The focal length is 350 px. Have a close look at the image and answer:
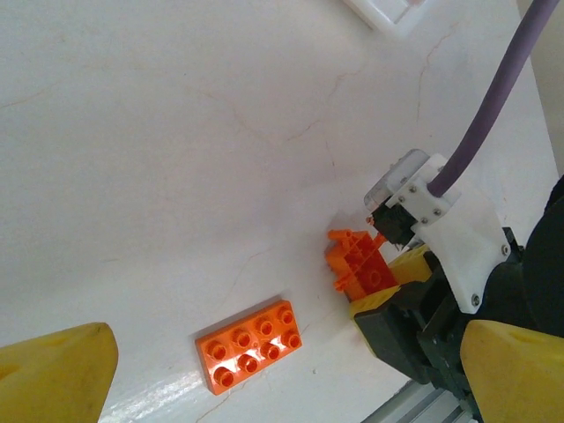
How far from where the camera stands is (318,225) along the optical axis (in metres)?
0.258

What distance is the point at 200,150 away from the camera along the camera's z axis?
21.5 centimetres

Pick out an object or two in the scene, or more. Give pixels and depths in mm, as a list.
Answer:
- tray (388, 14): 280 mm

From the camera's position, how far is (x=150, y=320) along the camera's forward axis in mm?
187

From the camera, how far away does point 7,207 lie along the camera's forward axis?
0.160m

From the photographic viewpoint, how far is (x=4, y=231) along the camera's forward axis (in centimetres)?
15.8

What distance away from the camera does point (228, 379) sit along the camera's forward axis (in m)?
0.196

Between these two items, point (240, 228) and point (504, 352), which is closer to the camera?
point (504, 352)

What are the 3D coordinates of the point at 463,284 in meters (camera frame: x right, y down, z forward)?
(0.086, 0.035, 0.163)

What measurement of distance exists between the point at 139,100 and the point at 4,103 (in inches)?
2.46

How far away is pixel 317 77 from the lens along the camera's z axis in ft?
0.905

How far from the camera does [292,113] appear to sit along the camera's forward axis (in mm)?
257

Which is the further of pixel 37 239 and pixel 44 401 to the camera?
pixel 37 239

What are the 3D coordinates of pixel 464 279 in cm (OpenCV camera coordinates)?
(8.7, 3.3, 16.4)

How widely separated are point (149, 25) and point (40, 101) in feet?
0.259

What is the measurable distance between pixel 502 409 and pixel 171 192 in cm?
17.8

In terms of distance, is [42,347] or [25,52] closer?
[42,347]

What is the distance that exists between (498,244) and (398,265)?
80 mm
